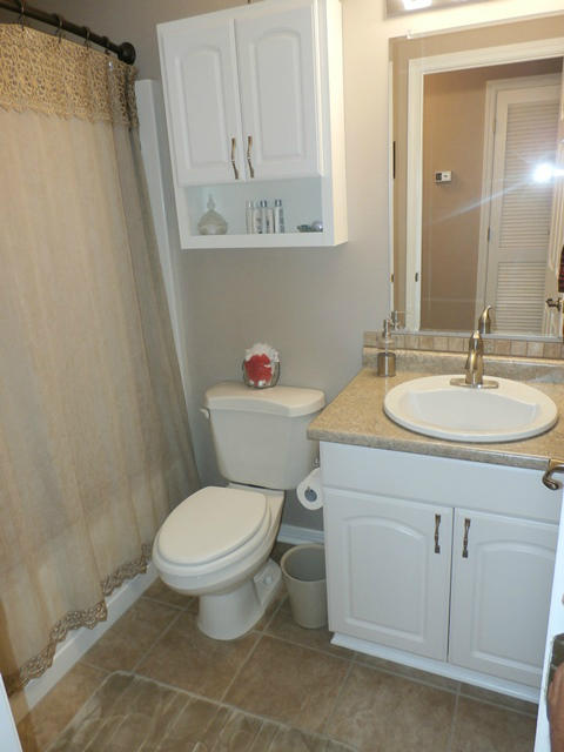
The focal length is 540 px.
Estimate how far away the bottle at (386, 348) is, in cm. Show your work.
Opposite edges: (386, 318), (386, 377)
Actual span: about 20.1 cm
Span in the image = 377 - 318 = 59 px
Distance from the camera = focal length * actual span / span in the image = 540 * 20.1 / 59 = 184.0 cm
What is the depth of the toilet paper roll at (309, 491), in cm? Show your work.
Opposite edges: (313, 469), (317, 510)
Actual span: about 13.5 cm
Span in the image = sqrt((317 - 313)^2 + (510 - 469)^2) = 41 px
Distance from the camera = focal length * actual span / span in the image = 540 * 13.5 / 41 = 177.8 cm
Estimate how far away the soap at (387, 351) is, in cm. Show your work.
Opposite edges: (386, 318), (386, 377)
Actual span: about 20.2 cm
Span in the image = 377 - 318 = 59 px
Distance from the camera = focal length * actual span / span in the image = 540 * 20.2 / 59 = 184.9 cm
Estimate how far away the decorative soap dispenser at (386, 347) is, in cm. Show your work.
Opposite edges: (386, 318), (386, 377)
Actual span: about 20.2 cm
Span in the image = 377 - 318 = 59 px
Distance from the camera = focal length * actual span / span in the image = 540 * 20.2 / 59 = 184.9 cm
